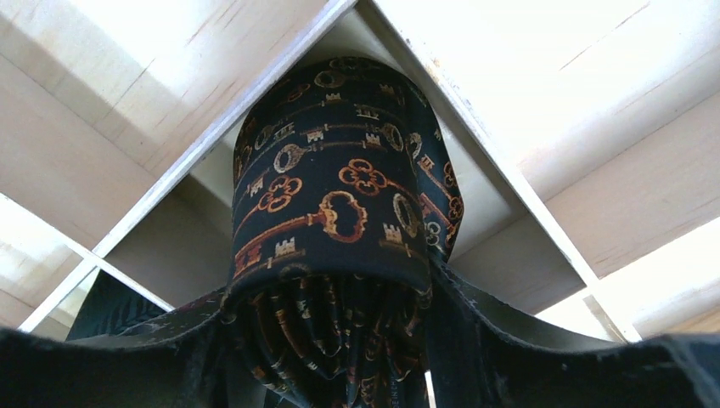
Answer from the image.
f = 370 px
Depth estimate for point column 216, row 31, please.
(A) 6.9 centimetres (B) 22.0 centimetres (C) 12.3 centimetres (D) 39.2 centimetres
(C)
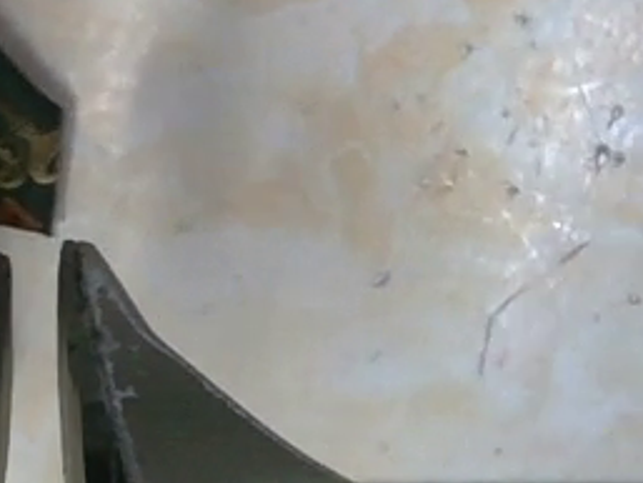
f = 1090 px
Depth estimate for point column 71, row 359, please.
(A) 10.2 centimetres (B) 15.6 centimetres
(A)
